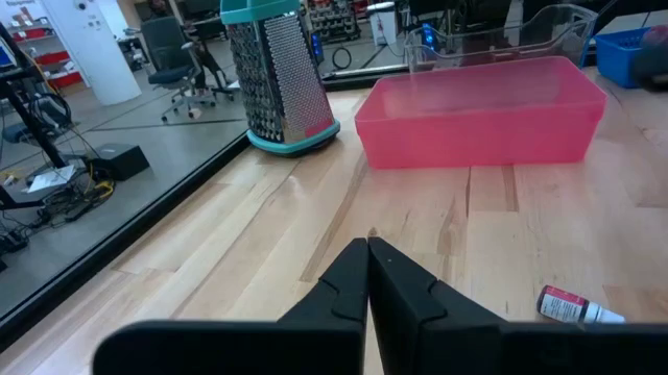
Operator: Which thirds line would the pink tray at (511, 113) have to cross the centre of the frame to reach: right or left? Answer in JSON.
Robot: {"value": "left"}
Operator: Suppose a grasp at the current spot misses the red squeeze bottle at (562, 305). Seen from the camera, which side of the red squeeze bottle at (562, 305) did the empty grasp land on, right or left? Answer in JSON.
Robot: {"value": "left"}
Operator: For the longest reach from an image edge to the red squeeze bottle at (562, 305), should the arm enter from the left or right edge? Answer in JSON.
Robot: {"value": "left"}
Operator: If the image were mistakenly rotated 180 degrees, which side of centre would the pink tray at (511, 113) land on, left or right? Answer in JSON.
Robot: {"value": "left"}
